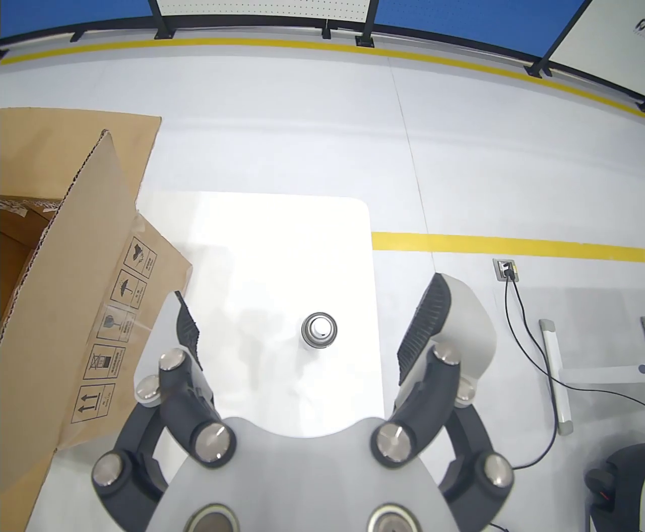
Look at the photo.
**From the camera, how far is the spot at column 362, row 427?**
The spot at column 362, row 427 sits 0.2 feet from the camera.

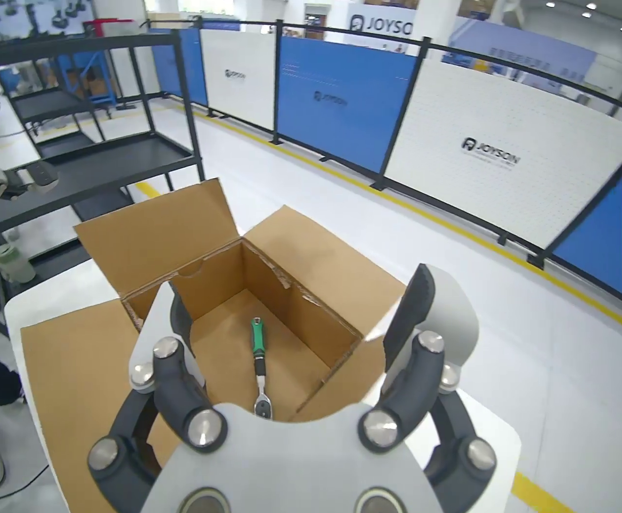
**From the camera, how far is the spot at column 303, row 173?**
The spot at column 303, row 173 sits 7.9 feet from the camera.

